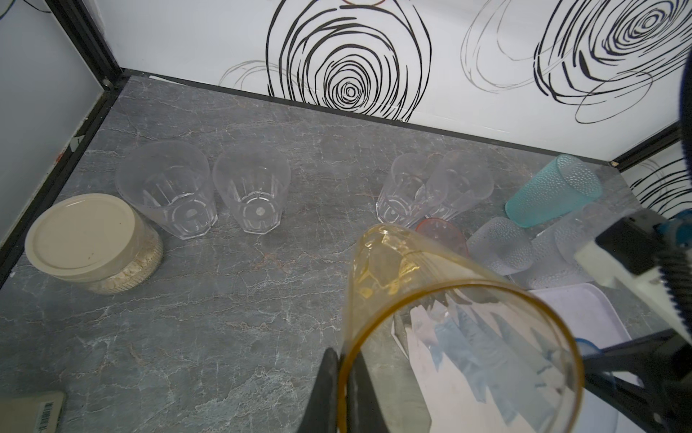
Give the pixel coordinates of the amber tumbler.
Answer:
(430,318)

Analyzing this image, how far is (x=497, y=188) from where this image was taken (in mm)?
492

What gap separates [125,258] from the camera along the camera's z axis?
0.233m

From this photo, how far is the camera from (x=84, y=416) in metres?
0.225

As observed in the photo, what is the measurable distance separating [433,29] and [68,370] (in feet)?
2.093

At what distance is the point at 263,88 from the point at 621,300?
76.3cm

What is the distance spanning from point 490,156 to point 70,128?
0.775 m

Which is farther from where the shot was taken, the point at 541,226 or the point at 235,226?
the point at 541,226

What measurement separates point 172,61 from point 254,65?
0.476ft

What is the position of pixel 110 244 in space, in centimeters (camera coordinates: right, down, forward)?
(-22.0, 2.1, 22.8)

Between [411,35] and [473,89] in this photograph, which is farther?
[473,89]

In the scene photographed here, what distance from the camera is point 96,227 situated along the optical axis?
23.1cm

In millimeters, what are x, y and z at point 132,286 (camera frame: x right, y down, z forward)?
(-235, 69, 269)

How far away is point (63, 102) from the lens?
0.374 m

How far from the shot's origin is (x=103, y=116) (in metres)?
0.376

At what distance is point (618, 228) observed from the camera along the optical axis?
17.0 centimetres

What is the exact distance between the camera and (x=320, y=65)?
0.460 meters

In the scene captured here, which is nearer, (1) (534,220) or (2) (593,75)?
(1) (534,220)
